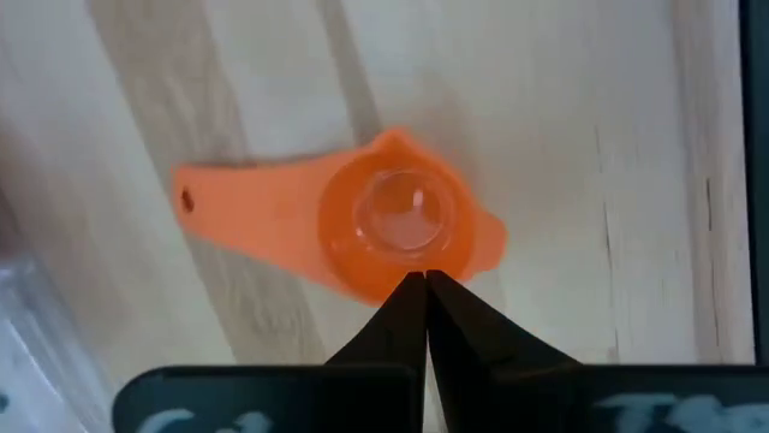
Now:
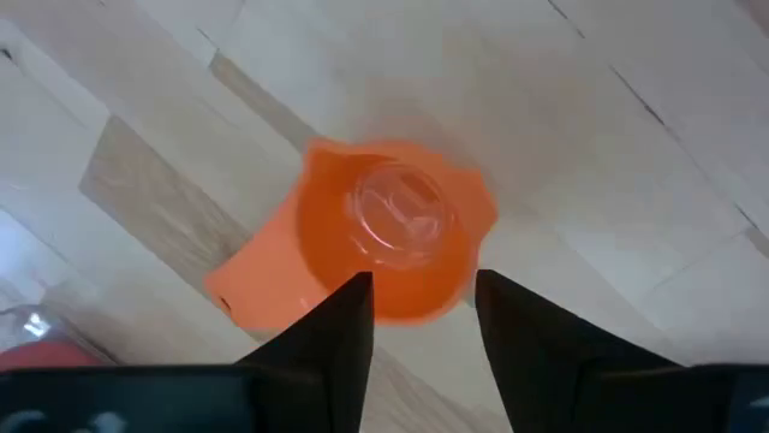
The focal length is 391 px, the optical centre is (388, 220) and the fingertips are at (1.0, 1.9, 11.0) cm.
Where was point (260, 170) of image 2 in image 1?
[302, 106]
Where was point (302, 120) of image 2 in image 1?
[371, 96]
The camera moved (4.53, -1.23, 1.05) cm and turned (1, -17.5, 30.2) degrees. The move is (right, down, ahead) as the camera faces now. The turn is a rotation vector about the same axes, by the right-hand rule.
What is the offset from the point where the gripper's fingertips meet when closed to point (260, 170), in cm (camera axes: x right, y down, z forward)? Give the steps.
Same point in image 1: (302, 106)
Lens distortion: small
With the camera's turn undone = (302, 106) rotated by (-1, 17.5, -30.2) degrees = (376, 143)
Shift in x = 376 - 260 = 116 px
Pixels from centre = 376 - 388 = -12 px
Depth = (focal length * move right - pixels from centre * move ahead) / shift = (391 * 4.53 - (-12) * 1.05) / 116 = (1771.23 - (-12.6)) / 116 = 1783.83 / 116 = 15.4 cm
Right of the camera = (x - centre x) * depth / focal length = (260 - 388) * 15.4 / 391 = -5.0 cm
Down from the camera = (y - centre y) * depth / focal length = (170 - 220) * 15.4 / 391 = -2.0 cm
From the fingertips = (right, down, depth) - fingertips = (-5.0, -2.0, 15.4) - (1.0, 1.9, 11.0) = (-6.0, -3.9, 4.4) cm
Between the fingers? no
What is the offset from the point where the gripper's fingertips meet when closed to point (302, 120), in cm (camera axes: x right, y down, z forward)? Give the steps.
Same point in image 1: (371, 96)
Lens distortion: small
With the camera's turn undone = (371, 96) rotated by (-1, 17.5, -30.2) degrees = (427, 97)
Shift in x = 427 - 302 = 125 px
Pixels from centre = 427 - 388 = 39 px
Depth = (focal length * move right - pixels from centre * move ahead) / shift = (391 * 4.53 - 39 * 1.05) / 125 = (1771.23 - 40.95) / 125 = 1730.28 / 125 = 13.8 cm
Right of the camera = (x - centre x) * depth / focal length = (302 - 388) * 13.8 / 391 = -3.0 cm
Down from the camera = (y - centre y) * depth / focal length = (120 - 220) * 13.8 / 391 = -3.5 cm
From the fingertips = (right, down, depth) - fingertips = (-3.0, -3.5, 13.8) - (1.0, 1.9, 11.0) = (-4.0, -5.4, 2.8) cm
Between the fingers? no
